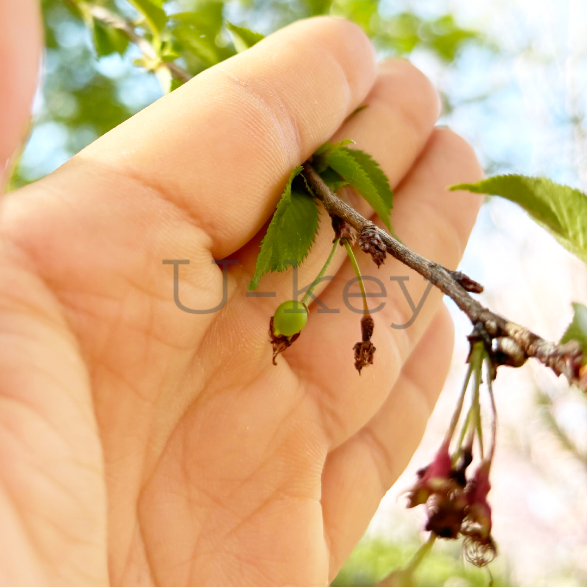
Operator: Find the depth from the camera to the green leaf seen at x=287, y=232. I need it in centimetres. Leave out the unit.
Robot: 13.6
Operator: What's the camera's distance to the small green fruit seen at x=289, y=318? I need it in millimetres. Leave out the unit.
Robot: 119
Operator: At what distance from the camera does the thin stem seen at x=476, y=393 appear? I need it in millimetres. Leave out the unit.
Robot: 107
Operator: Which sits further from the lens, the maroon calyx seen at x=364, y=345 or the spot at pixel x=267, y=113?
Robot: spot at pixel x=267, y=113
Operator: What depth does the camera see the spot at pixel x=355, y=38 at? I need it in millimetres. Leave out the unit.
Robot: 174
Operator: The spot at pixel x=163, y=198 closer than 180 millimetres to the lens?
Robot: Yes
